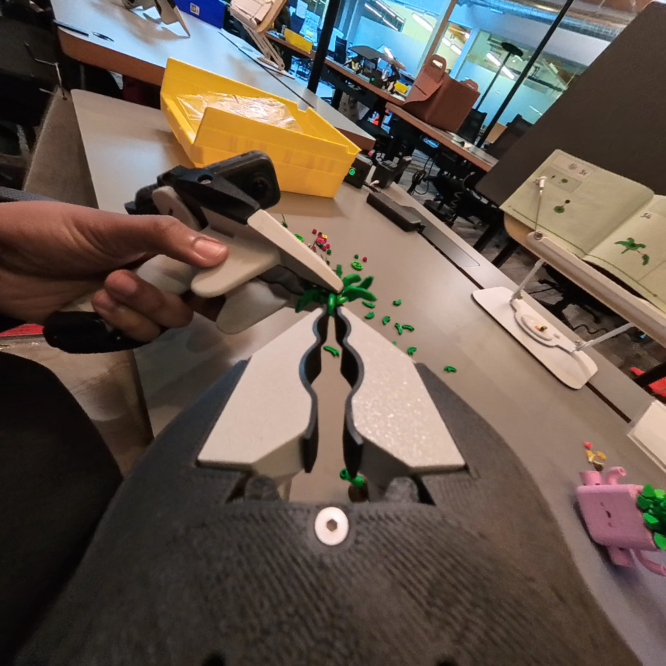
> Give me the range from the camera to the stand seen at (565, 259). [cm]
38.9cm
> Give me the range from the camera to the plant seen at (612, 515). [cm]
24.7cm
> Give me the range from the camera to the grey table seen at (450, 306). [cm]
47.2cm
